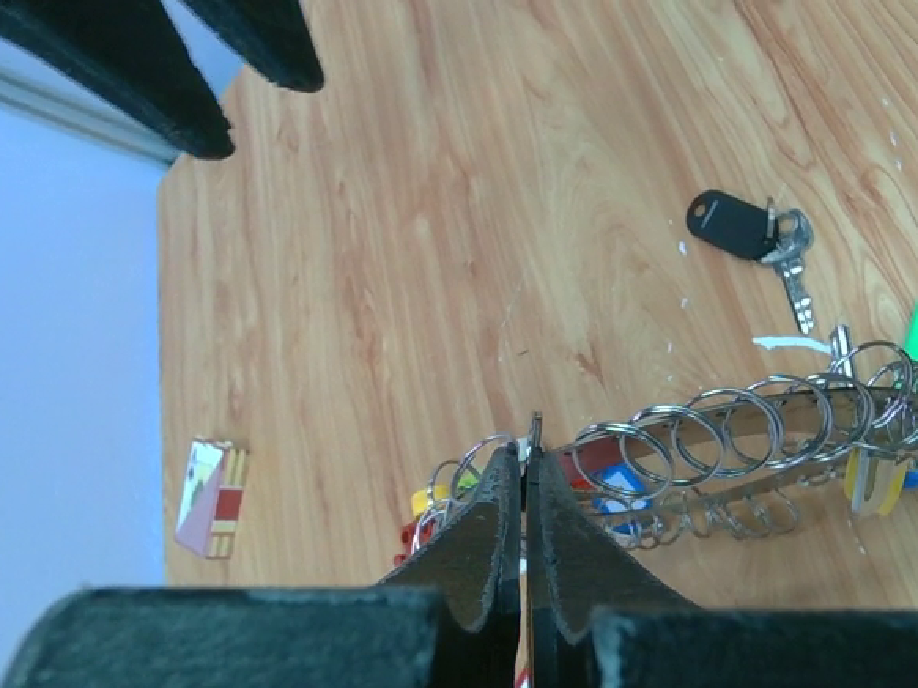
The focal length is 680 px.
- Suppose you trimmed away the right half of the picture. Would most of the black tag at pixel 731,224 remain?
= no
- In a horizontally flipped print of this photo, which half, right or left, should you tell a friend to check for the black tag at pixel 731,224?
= left
